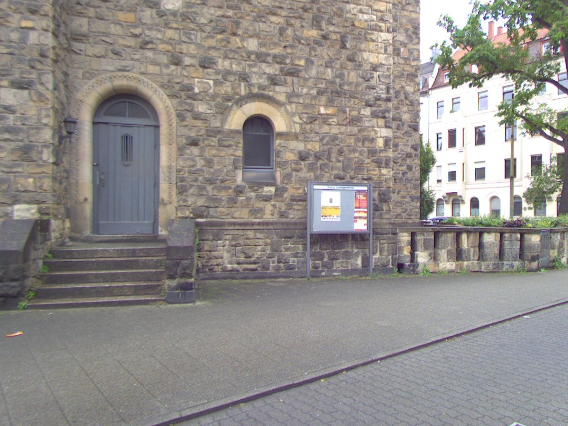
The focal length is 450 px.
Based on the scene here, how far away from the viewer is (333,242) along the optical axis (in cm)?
971

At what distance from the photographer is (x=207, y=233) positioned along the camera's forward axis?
364 inches

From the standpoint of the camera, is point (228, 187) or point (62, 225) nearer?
point (62, 225)

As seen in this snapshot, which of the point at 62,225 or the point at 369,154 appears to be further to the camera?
the point at 369,154

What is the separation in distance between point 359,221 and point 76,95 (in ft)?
19.7

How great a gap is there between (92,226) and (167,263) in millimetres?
3104

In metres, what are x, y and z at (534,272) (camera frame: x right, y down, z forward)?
(6.16, 1.40, 10.35)

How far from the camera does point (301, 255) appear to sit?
956 centimetres

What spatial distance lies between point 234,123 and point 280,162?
1.22 meters

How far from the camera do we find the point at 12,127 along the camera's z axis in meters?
7.78

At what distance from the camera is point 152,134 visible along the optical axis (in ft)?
31.0

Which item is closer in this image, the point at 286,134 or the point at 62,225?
the point at 62,225

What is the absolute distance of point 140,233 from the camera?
9367 mm

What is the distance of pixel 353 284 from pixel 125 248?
13.5ft

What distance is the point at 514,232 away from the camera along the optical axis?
1049 centimetres

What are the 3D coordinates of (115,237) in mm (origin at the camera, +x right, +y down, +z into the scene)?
(-3209, 446, 9054)

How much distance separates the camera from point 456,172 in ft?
152

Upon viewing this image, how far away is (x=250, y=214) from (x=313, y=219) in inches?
52.1

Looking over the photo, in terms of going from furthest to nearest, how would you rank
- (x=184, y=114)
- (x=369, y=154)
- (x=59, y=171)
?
(x=369, y=154) > (x=184, y=114) > (x=59, y=171)

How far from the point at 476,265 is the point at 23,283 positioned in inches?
355

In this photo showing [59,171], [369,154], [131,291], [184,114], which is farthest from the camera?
[369,154]

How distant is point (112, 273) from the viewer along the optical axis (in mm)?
7342

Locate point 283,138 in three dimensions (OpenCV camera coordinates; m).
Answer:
(0.01, -1.52, 9.65)
